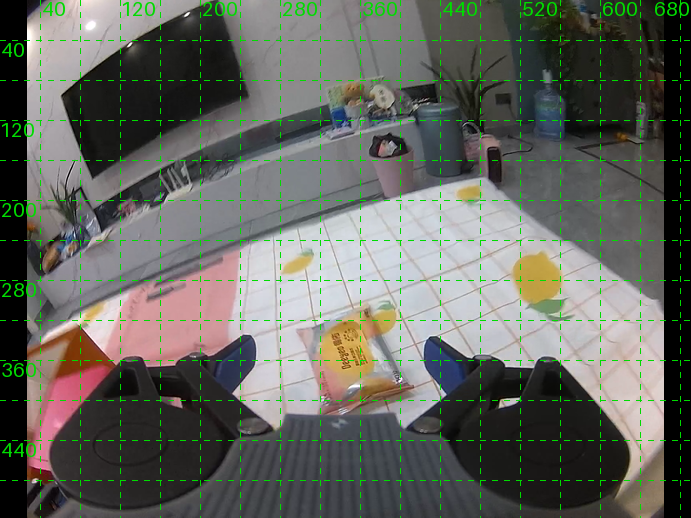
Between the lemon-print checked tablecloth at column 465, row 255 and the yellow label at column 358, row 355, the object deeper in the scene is the lemon-print checked tablecloth.
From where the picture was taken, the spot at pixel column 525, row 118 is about 6.4 ft away.
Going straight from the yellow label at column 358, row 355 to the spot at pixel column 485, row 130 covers 7.7 ft.
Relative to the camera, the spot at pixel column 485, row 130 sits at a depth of 6.5 ft.
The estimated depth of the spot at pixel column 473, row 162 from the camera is 5.2 ft.
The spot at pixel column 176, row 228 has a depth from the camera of 5.3 ft.
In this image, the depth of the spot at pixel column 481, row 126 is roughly 5.4 ft.
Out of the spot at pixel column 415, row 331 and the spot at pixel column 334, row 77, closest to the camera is the spot at pixel column 415, row 331.
